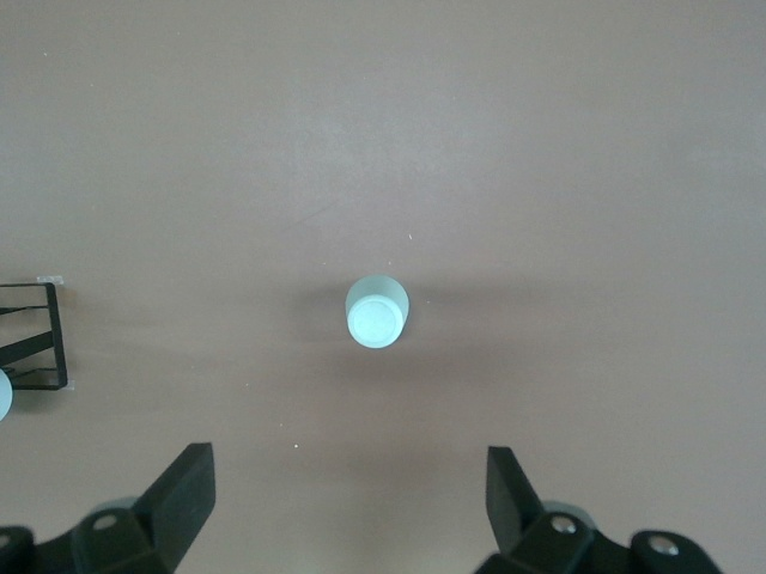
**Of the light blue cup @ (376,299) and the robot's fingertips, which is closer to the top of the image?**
the light blue cup @ (376,299)

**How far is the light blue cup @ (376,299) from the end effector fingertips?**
30.6 cm

